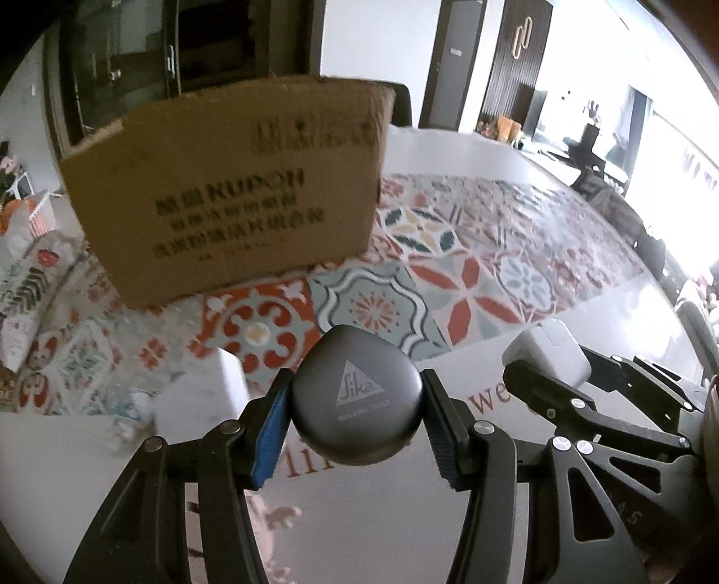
The segment joining the patterned tile-print table runner at (476,287) and the triangular logo at (355,395) has a length of 199 mm.
The triangular logo at (355,395) lies at roughly 96 mm from the camera.
Between pixel (326,408) and pixel (277,173), the distance is 144 mm.
Pixel (463,330) lies at a distance from pixel (208,268) of about 212 mm.
The patterned tile-print table runner at (476,287) has a depth from the camera of 250 mm.
Taking depth into account, pixel (586,291) and pixel (245,143) are 405 mm apart.
